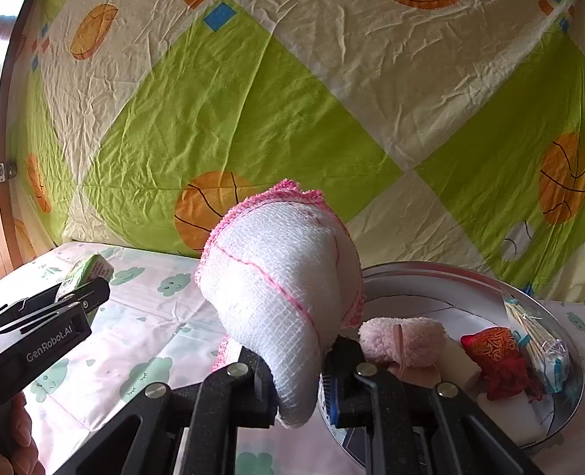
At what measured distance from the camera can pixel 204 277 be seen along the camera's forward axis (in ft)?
0.431

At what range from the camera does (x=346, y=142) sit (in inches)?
11.98

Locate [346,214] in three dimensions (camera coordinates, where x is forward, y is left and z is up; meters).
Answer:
(0.355, -0.072, 0.031)

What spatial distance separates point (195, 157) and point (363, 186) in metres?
0.227

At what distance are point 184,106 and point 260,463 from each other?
0.399 metres

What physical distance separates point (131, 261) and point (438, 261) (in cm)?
51.7

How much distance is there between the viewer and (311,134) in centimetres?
30.4

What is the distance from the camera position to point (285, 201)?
0.455 ft

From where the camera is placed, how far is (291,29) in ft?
0.849

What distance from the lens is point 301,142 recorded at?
1.017ft

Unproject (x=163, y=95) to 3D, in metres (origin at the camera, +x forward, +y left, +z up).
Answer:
(0.311, 0.183, 0.204)

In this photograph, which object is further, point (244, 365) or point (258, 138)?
point (258, 138)

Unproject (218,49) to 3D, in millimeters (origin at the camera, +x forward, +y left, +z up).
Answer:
(279, 99, 249)

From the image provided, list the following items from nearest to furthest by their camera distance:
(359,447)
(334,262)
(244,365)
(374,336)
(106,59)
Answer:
(244,365)
(334,262)
(359,447)
(374,336)
(106,59)

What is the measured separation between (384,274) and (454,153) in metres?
0.187

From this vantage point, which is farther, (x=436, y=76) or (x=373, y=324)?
(x=436, y=76)

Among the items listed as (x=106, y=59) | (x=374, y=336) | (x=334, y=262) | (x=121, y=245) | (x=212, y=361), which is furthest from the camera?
(x=121, y=245)

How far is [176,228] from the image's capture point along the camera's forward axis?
0.394 metres

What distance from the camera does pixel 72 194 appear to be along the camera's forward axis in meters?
0.412

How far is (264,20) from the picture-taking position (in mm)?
258

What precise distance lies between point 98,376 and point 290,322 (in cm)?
23.8

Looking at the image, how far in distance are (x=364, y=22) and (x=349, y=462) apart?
44.0cm

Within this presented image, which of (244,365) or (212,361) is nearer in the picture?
(244,365)
